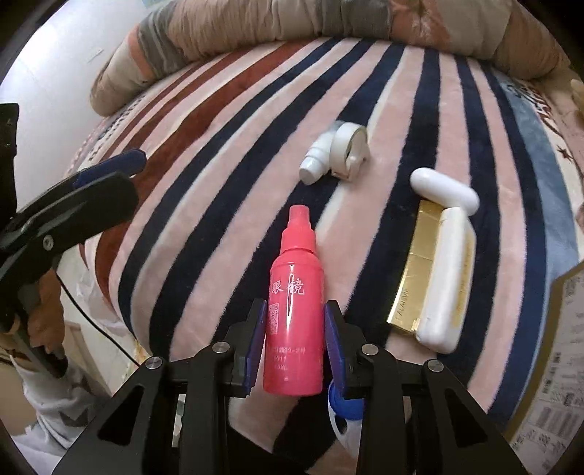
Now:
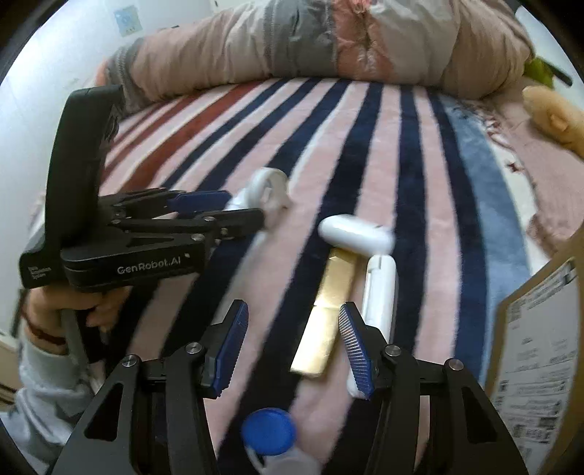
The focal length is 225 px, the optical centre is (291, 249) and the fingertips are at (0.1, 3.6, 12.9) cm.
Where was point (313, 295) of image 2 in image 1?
[407, 243]
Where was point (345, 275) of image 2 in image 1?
[434, 227]
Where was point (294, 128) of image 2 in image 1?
[359, 84]
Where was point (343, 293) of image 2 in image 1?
[433, 245]
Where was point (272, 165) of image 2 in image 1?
[345, 117]
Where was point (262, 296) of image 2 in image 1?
[348, 244]
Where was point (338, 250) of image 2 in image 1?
[427, 202]
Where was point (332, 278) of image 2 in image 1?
[422, 228]
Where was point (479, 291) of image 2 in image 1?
[539, 263]
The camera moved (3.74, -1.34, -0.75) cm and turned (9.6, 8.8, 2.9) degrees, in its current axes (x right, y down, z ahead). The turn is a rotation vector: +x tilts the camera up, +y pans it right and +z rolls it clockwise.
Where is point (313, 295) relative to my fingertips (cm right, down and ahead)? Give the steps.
Match in image 1: (407, 243)
Lens distortion: too large to triangulate
Depth ≈ 15.3 cm
Right of the camera = (x - centre x) × depth / focal length = (313 - 291) × 15.3 / 225 = 1.5 cm
Down from the camera = (y - centre y) × depth / focal length = (295 - 249) × 15.3 / 225 = 3.1 cm
From the fingertips = (right, down, depth) - fingertips = (1.5, 3.1, 15.3) - (0.1, 3.6, 12.9) = (1.4, -0.5, 2.4) cm
Between the fingers? no
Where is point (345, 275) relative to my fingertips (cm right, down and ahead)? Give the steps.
Match in image 1: (434, 227)
Lens distortion: too large to triangulate
Depth ≈ 14.3 cm
Right of the camera = (x - centre x) × depth / focal length = (345 - 291) × 14.3 / 225 = 3.4 cm
Down from the camera = (y - centre y) × depth / focal length = (275 - 249) × 14.3 / 225 = 1.7 cm
From the fingertips = (right, down, depth) - fingertips = (3.4, 1.7, 14.3) - (0.1, 3.6, 12.9) = (3.3, -1.9, 1.4) cm
Between the fingers? no
